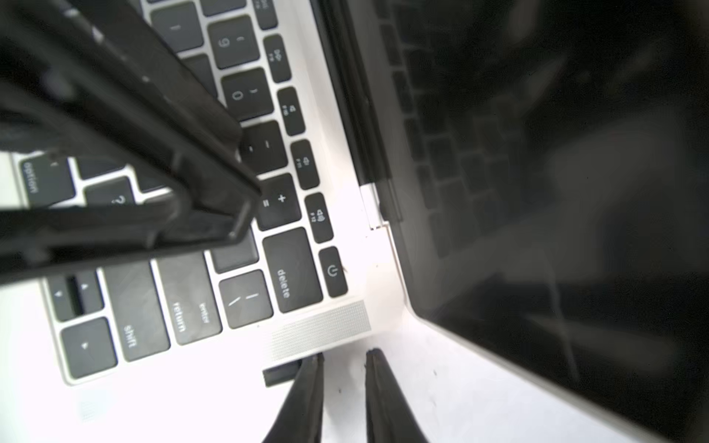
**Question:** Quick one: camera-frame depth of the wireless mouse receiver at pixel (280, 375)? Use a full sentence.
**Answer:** The range from the camera to the wireless mouse receiver at pixel (280, 375) is 9.5cm.

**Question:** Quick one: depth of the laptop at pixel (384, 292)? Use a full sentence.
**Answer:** The range from the camera to the laptop at pixel (384, 292) is 9.6cm.

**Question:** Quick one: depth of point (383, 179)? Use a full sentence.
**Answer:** The range from the camera to point (383, 179) is 9.7cm.

